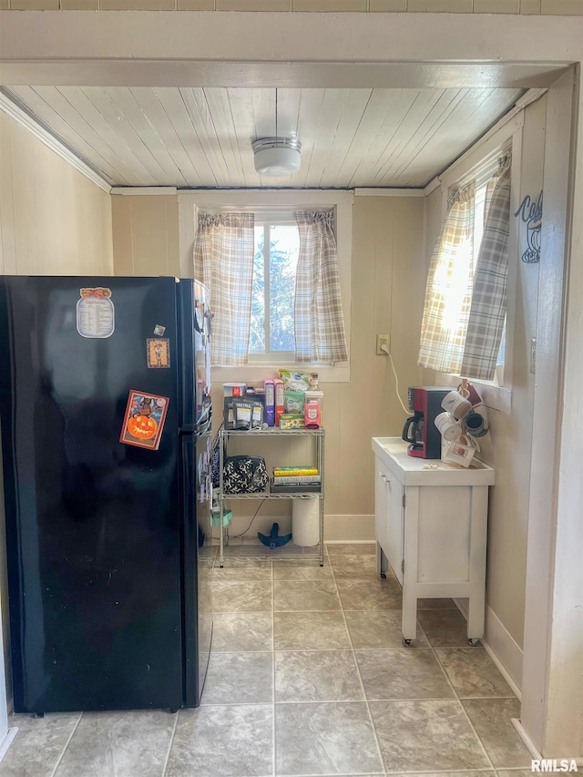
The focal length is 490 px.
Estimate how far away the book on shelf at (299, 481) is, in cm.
297.3
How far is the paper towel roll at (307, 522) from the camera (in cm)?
308.0
